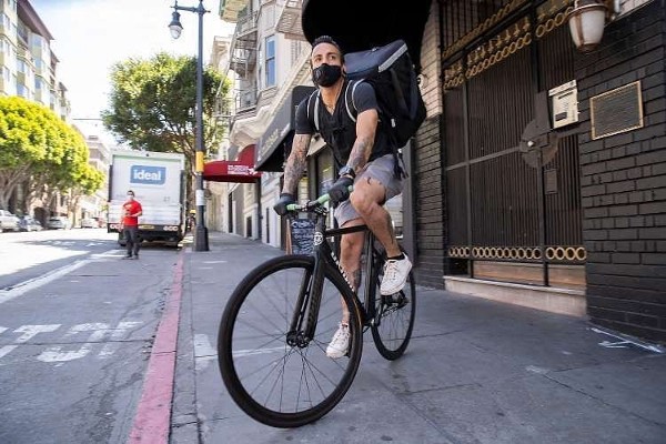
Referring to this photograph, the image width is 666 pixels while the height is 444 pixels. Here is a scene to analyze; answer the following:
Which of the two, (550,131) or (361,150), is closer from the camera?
(361,150)

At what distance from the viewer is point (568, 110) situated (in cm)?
459

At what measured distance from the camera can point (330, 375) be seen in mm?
2783

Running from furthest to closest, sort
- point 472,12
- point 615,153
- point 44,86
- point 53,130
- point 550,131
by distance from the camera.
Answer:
point 44,86 > point 53,130 > point 472,12 > point 550,131 > point 615,153

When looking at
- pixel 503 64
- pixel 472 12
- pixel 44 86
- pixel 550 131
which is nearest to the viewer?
pixel 550 131

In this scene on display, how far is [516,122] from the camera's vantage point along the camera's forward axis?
215 inches

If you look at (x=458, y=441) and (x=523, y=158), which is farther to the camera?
(x=523, y=158)

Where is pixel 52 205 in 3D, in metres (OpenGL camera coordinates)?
(-41.20, 2.37, -68.88)

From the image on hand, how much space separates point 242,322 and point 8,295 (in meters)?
5.83

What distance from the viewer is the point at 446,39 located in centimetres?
684

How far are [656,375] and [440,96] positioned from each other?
4826 mm

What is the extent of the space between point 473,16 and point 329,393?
606cm

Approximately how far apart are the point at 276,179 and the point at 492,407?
51.2ft

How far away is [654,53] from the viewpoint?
11.5 ft

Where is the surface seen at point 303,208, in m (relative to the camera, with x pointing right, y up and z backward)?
(-0.15, 0.07, -2.38)

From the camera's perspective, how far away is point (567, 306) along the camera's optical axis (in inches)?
178

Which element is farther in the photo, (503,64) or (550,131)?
(503,64)

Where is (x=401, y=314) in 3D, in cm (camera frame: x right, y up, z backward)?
(48, -66, -332)

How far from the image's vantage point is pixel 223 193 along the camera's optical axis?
46000 mm

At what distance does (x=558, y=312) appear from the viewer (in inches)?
182

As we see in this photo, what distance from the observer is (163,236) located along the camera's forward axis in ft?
56.2

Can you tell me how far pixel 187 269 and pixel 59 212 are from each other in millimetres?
77742

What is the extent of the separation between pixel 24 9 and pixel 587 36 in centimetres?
6908
